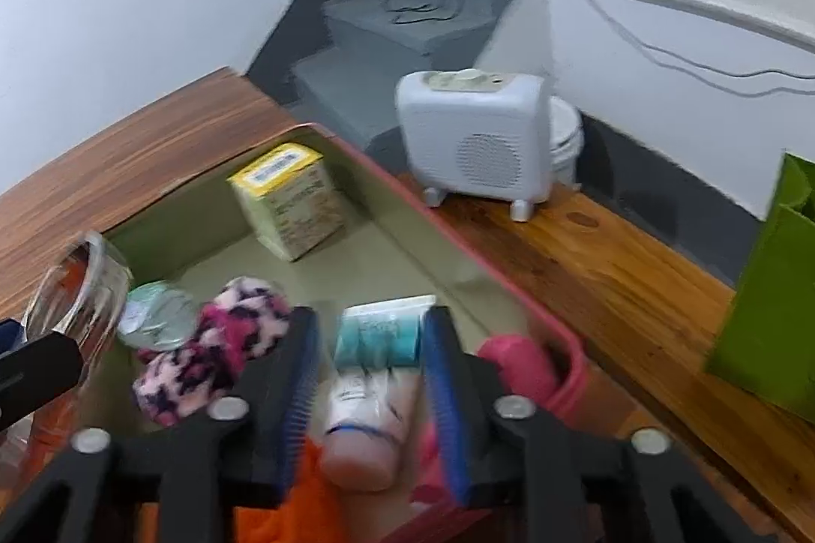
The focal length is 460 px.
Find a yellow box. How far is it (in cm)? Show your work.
Location: (291, 207)
Opposite edges: (264, 154), (318, 246)
Size in the image = sqrt((318 - 264)^2 + (246 - 154)^2) = 107 px
True size ≈ 6.7 cm
Distance = focal length * true size / size in the image = 460 * 6.7 / 107 = 28.8 cm
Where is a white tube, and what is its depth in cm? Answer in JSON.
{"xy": [370, 411], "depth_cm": 16.0}
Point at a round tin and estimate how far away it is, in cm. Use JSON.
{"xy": [156, 315], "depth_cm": 19.6}
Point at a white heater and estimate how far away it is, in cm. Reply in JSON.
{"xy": [475, 141], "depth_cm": 67.4}
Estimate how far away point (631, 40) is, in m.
0.94
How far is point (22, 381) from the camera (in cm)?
9.5
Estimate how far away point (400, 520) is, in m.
0.14
